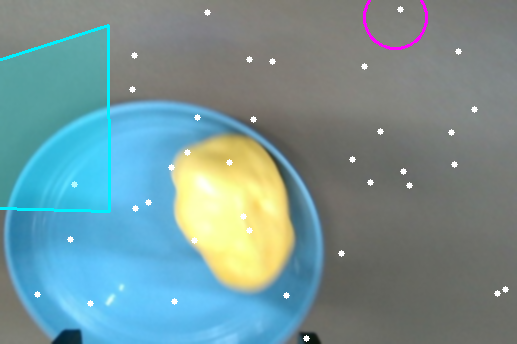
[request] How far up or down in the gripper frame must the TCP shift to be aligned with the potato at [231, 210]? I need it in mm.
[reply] 55 up
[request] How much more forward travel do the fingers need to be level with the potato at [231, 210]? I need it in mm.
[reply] 24
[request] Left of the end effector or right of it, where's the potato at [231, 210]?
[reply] right
